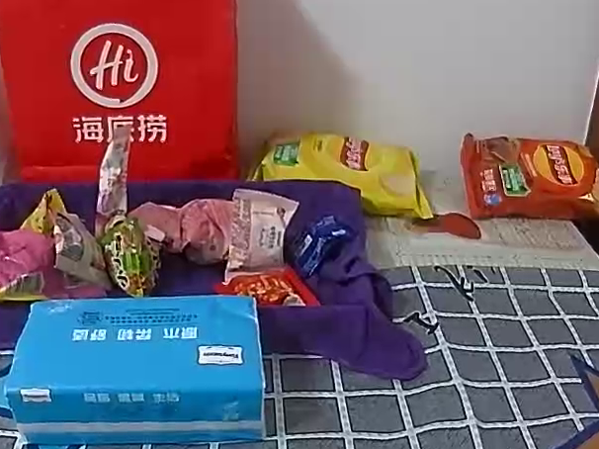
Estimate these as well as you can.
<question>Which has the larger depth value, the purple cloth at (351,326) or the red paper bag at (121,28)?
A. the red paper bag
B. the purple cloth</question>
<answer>A.</answer>
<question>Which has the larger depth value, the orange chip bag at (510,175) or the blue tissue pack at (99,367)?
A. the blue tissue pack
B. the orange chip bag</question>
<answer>B.</answer>
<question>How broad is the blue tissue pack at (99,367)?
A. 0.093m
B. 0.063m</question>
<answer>A.</answer>
